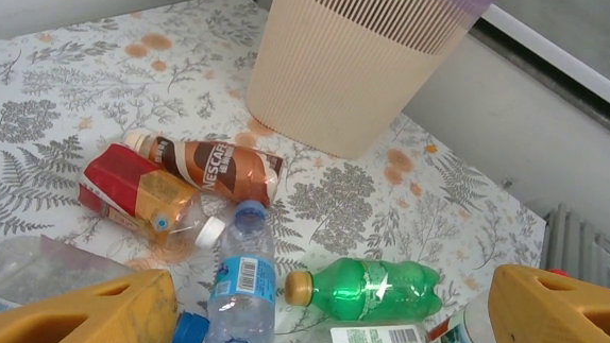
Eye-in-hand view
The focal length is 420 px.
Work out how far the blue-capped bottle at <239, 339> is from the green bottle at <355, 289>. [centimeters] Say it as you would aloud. twelve centimetres
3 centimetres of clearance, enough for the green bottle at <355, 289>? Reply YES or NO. NO
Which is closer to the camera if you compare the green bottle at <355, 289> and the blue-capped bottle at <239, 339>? the blue-capped bottle
